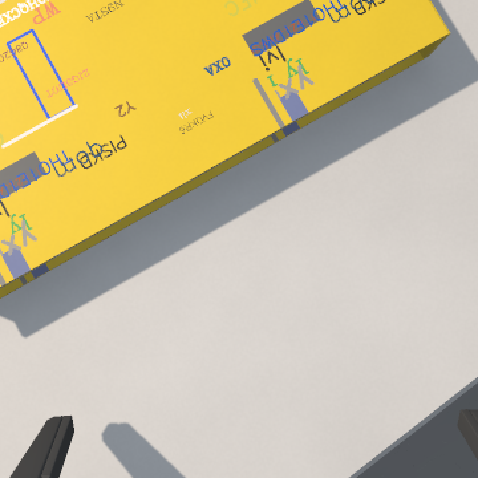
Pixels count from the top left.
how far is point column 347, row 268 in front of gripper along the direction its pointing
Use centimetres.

~2.3 cm

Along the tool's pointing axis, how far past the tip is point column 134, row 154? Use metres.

~0.023 m

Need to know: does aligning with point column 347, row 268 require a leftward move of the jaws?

nope

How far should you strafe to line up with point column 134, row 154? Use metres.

left 0.029 m

